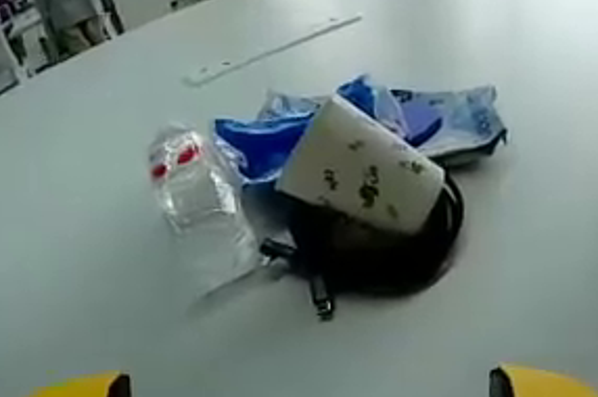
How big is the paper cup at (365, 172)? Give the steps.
True size ≈ 8.2 cm
Edges: (300, 140), (433, 206)
Size in pixels = √((433 - 300)² + (206 - 140)²) = 148 px
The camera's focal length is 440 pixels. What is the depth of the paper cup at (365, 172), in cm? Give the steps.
Distance = focal length · true size / size in pixels = 440 · 8.2 / 148 = 24.4 cm
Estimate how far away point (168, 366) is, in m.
0.226
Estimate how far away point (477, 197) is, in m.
0.289
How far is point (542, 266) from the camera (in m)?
0.229
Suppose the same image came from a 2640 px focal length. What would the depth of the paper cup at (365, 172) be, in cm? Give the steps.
Distance = focal length · true size / size in pixels = 2640 · 8.2 / 148 = 146.3 cm
